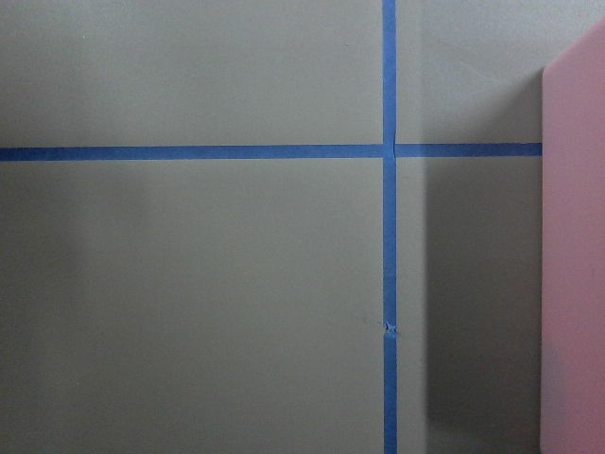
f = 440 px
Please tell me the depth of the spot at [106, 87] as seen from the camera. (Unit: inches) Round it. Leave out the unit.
13

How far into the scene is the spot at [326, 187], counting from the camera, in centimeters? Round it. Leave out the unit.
33

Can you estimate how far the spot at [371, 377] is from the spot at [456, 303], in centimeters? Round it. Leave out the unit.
9

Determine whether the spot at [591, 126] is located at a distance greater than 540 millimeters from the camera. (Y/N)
N

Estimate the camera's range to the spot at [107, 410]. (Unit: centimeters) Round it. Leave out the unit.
34

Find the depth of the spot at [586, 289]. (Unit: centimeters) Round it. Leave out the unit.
26

